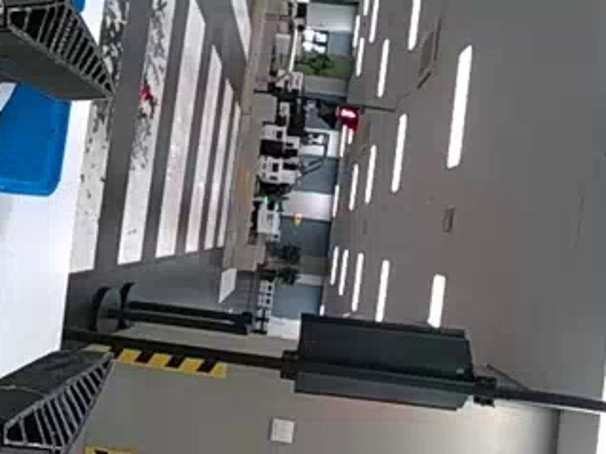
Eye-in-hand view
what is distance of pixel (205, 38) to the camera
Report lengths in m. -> 3.909 metres
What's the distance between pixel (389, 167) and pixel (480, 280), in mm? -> 3978 millimetres
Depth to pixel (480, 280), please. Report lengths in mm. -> 3580 millimetres
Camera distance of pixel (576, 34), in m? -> 2.717 metres
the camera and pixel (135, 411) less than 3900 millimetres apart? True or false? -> true
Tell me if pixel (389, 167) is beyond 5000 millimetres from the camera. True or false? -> true
